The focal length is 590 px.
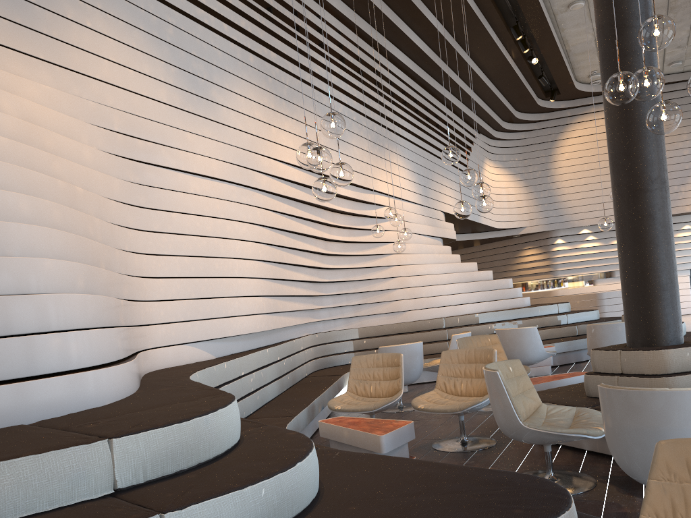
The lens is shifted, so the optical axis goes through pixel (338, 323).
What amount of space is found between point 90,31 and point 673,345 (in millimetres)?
4708

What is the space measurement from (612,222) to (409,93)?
4.94 meters

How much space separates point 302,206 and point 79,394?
15.9 feet

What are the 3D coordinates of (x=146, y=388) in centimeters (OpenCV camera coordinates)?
(-104, 35, 321)

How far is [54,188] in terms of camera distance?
3.43m

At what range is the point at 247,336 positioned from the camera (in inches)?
235

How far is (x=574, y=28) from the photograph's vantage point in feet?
37.9

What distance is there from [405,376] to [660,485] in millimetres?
5000

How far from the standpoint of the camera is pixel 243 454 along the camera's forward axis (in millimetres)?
2167

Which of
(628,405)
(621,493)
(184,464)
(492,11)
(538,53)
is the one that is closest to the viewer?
(184,464)

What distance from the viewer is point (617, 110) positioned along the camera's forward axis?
4.27 metres

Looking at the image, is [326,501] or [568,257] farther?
[568,257]

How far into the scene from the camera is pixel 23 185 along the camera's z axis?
10.3 feet

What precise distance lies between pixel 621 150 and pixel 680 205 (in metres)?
12.8

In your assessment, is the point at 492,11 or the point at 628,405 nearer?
the point at 628,405

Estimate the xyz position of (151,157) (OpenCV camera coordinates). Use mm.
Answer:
(-1474, -1308, 4689)

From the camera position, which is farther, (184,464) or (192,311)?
(192,311)

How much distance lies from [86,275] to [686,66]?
52.4ft

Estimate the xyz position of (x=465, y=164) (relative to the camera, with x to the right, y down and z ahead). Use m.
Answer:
(2.86, -3.58, 13.42)

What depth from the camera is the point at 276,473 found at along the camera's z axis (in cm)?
188

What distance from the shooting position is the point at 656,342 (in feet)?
13.9

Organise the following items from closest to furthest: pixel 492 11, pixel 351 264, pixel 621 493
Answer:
pixel 621 493, pixel 351 264, pixel 492 11

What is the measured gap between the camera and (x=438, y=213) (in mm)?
11242
